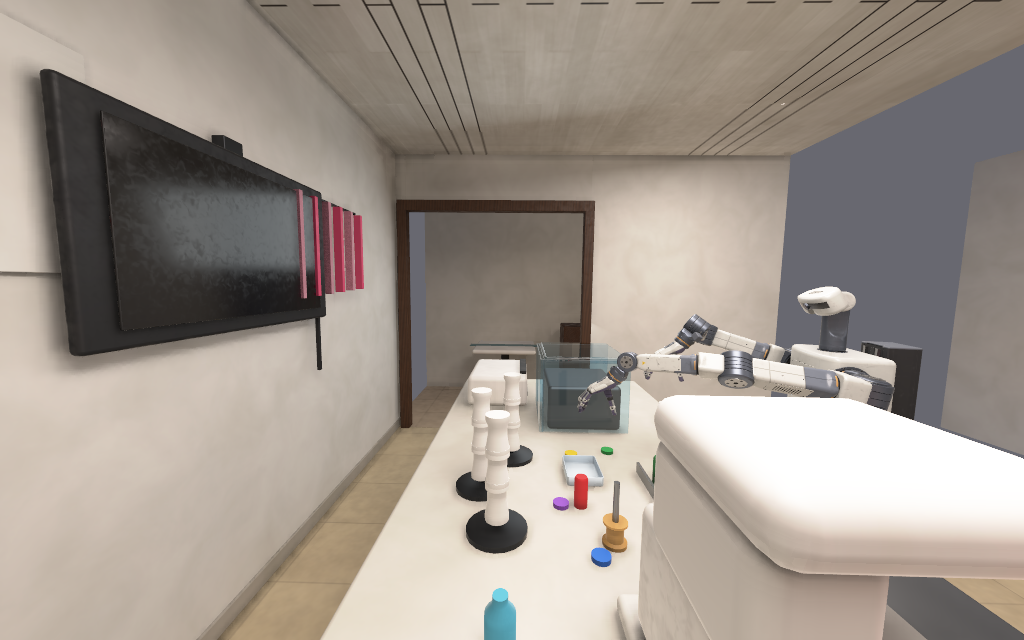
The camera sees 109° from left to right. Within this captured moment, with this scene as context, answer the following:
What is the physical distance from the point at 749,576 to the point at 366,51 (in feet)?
8.331

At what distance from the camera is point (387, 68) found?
6.920 ft

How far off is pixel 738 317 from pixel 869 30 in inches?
92.18

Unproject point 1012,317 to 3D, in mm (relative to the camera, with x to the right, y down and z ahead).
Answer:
(4579, -23, 3334)

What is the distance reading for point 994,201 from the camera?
3.472 m

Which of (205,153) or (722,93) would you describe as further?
(722,93)

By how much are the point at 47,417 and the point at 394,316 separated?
2.624 meters

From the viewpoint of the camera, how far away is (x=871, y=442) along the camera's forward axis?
0.413 metres

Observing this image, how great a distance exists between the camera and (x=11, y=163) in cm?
86.7

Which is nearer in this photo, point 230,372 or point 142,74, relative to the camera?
point 142,74

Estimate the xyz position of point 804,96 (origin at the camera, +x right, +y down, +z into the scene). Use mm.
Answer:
(1900, -1452, 2367)

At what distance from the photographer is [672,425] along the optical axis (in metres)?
0.529

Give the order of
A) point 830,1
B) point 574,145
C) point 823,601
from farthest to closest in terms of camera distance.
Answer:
1. point 574,145
2. point 830,1
3. point 823,601

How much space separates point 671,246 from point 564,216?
1.779 meters

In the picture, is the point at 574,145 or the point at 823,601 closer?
the point at 823,601

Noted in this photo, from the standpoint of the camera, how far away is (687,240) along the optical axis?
3525 mm

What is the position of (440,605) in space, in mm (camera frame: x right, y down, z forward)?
(-159, 636, 812)

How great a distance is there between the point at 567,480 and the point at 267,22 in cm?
246.3

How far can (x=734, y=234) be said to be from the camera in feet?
11.513

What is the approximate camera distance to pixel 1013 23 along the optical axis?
1698mm

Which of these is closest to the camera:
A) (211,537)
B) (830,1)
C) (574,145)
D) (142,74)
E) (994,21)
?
(142,74)

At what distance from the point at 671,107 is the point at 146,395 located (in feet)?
10.428

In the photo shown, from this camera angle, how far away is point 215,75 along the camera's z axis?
57.29 inches
